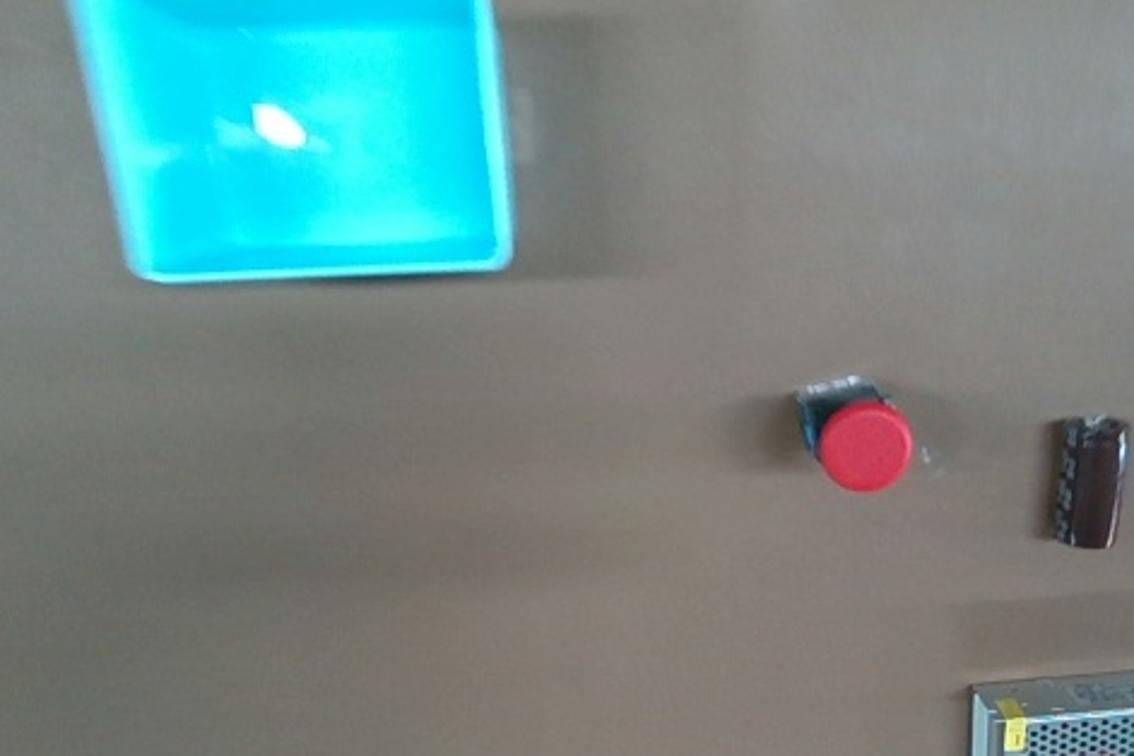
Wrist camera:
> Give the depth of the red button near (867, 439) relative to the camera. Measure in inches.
The distance from the camera to the red button near (867, 439) is 15.1 in.
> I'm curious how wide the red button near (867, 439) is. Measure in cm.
The span of the red button near (867, 439) from edge to edge is 4.0 cm.
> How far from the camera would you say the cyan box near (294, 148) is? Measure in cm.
The estimated depth of the cyan box near (294, 148) from the camera is 41.1 cm.
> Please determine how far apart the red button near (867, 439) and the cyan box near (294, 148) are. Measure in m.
Measured in 3D, the distance from the red button near (867, 439) to the cyan box near (294, 148) is 0.282 m.
